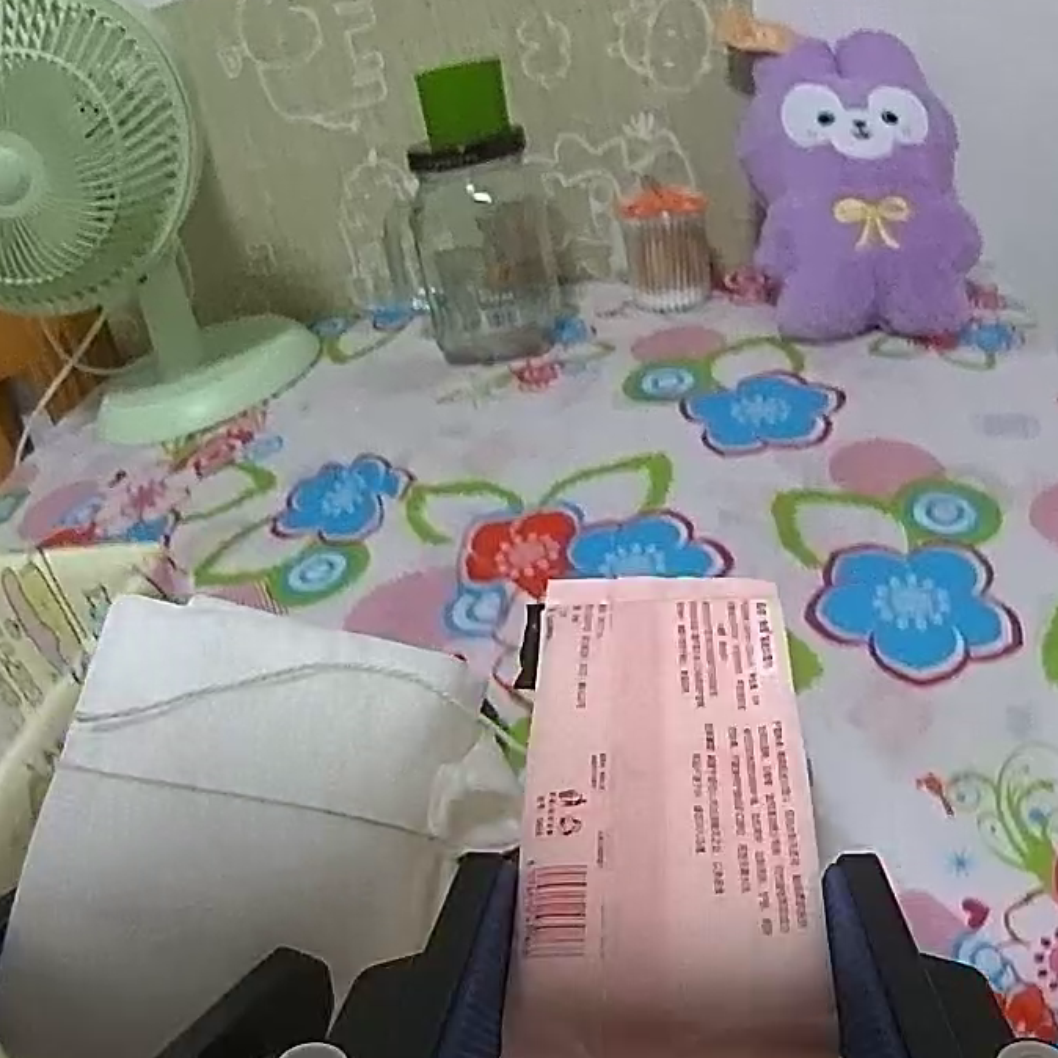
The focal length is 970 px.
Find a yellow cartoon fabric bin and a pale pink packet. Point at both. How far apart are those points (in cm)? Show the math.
Yellow cartoon fabric bin: at (43, 606), depth ≈ 28.1 cm
Pale pink packet: at (671, 983), depth ≈ 10.8 cm
Offset across the image ≈ 21.9 cm
Depth offset = 28.1 − 10.8 = 17.3 cm
Distance = √(offset across the image² + depth offset²) = √(21.9² + 17.3²) = 27.9 cm
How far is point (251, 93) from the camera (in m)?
0.59
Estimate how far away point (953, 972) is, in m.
0.09
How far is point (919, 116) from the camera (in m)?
0.52
